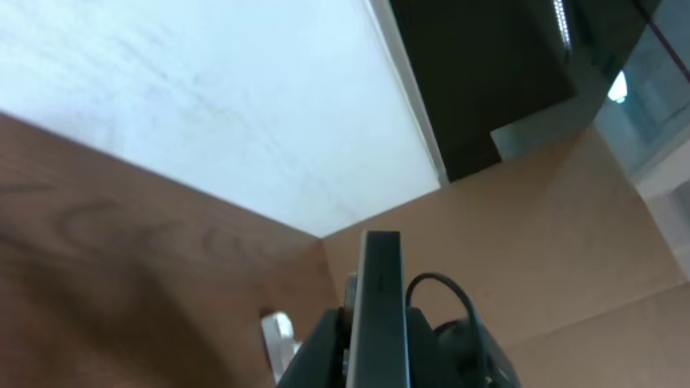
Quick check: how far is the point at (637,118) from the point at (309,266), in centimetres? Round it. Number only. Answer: 281
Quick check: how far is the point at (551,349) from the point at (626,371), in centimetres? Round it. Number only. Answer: 15
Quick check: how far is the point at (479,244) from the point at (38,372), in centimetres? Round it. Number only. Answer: 89
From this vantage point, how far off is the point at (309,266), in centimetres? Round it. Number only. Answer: 105
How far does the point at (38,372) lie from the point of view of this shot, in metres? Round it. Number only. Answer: 0.37
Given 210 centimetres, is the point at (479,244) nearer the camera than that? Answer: Yes.
